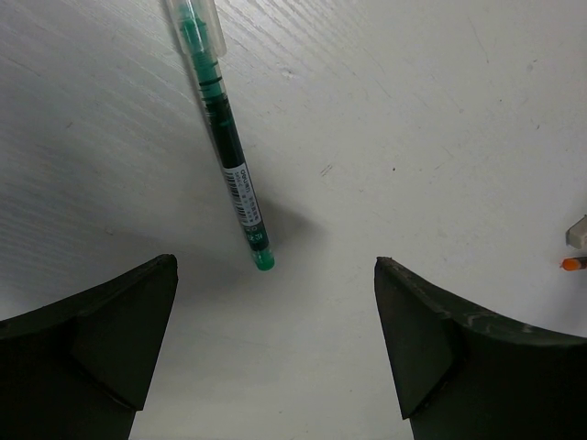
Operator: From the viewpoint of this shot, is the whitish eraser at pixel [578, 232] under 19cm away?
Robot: No.
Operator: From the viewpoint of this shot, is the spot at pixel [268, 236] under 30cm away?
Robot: Yes.
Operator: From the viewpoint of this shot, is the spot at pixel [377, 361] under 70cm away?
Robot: Yes.
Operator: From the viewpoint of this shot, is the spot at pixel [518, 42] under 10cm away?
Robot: No.
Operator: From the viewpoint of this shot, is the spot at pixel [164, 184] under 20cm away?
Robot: Yes.
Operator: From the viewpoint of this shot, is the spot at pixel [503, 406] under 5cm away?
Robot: No.
